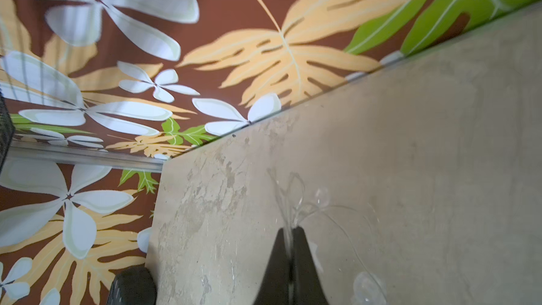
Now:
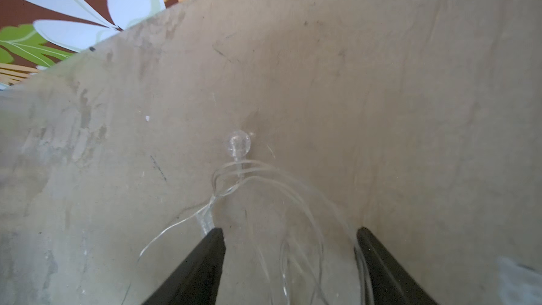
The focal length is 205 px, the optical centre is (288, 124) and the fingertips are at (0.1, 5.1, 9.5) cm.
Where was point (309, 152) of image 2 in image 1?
[399, 208]
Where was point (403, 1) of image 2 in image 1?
[449, 114]
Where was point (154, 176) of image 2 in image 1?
[284, 222]
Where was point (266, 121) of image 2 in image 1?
[365, 187]
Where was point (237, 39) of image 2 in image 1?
[338, 133]
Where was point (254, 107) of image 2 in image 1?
[355, 177]
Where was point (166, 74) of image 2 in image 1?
[289, 154]
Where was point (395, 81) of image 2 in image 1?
[453, 163]
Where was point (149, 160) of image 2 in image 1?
[280, 211]
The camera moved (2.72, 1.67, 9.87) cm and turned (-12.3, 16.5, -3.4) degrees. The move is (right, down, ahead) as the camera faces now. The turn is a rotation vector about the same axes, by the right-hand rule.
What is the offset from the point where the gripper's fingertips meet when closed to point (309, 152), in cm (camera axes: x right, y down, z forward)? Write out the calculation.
In image 1: (399, 208)
Lens distortion: small, but non-square pixels can throw off triangulation
Depth by eye ~ 12.0 cm
Right of the camera = (x - centre x) * depth / focal length = (309 - 288) * 12.0 / 205 = 1.2 cm
Down from the camera = (y - centre y) * depth / focal length = (152 - 124) * 12.0 / 205 = 1.6 cm
Offset = (right, down, depth) - fingertips = (1.2, 1.6, 12.0) - (0.1, 5.1, 9.5) = (1.1, -3.5, 2.5) cm
Between the fingers? no
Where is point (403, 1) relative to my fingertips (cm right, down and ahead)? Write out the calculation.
In image 1: (449, 114)
Lens distortion: small, but non-square pixels can throw off triangulation
Depth by eye ~ 10.7 cm
Right of the camera ~ 6.0 cm
Down from the camera ~ -6.0 cm
Offset = (right, down, depth) - fingertips = (6.0, -6.0, 10.7) - (0.1, 5.1, 9.5) = (5.9, -11.1, 1.2) cm
Between the fingers? no
